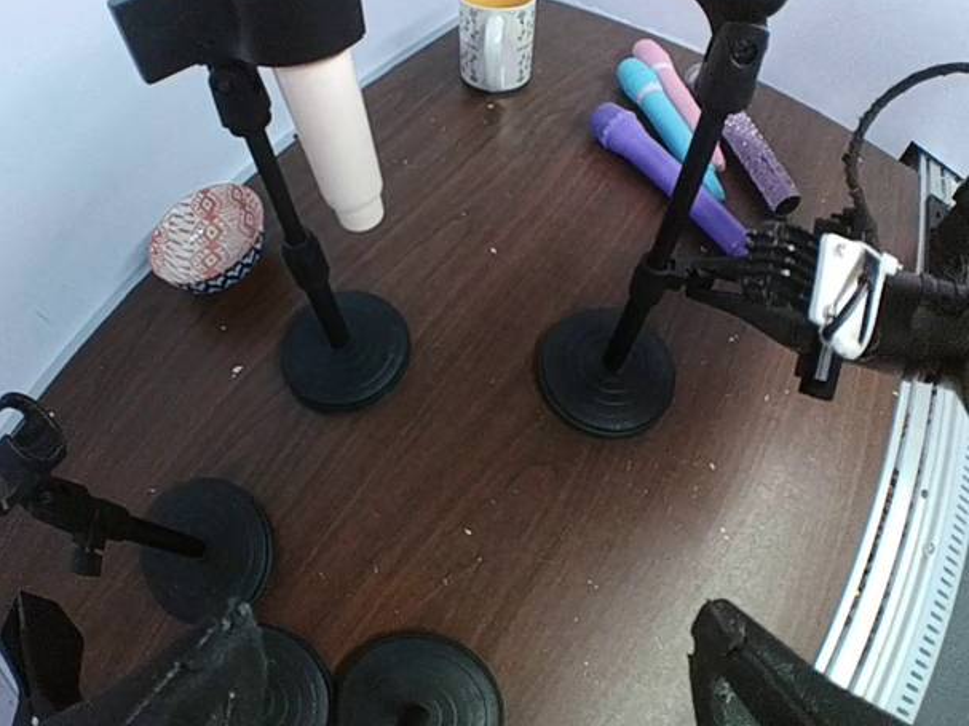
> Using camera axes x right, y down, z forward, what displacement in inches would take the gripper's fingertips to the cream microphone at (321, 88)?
-2.4, -6.3, 3.8
